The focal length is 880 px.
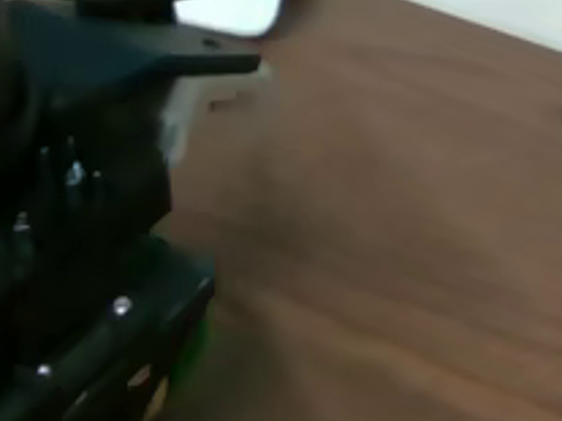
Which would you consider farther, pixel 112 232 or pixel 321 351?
pixel 321 351

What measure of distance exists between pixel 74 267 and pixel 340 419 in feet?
0.513

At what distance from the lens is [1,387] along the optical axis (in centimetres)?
17.7

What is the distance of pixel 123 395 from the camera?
0.202 meters

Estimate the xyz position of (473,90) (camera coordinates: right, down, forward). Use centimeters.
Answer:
(11.6, -7.2, 51.6)

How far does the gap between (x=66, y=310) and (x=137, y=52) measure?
65mm

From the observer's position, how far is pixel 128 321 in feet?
0.636

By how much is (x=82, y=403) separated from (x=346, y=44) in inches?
14.99

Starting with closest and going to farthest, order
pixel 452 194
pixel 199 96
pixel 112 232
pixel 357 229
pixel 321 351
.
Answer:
pixel 112 232, pixel 199 96, pixel 321 351, pixel 357 229, pixel 452 194

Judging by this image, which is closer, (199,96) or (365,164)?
(199,96)

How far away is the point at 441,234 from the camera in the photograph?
15.80 inches

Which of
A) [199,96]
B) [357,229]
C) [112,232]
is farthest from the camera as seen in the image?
[357,229]

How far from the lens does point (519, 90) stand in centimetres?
52.7

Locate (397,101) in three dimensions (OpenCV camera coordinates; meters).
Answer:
(0.066, -0.061, 0.488)

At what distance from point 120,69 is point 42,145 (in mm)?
29

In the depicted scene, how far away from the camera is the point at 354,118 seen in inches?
18.37

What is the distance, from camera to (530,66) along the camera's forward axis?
0.553m

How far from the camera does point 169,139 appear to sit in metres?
0.226

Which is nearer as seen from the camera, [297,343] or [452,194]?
[297,343]

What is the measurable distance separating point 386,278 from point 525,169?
130mm

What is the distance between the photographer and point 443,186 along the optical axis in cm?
43.3

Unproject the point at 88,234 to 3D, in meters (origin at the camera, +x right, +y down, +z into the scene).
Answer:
(-0.038, 0.004, 0.183)

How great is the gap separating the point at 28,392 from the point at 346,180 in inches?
10.27
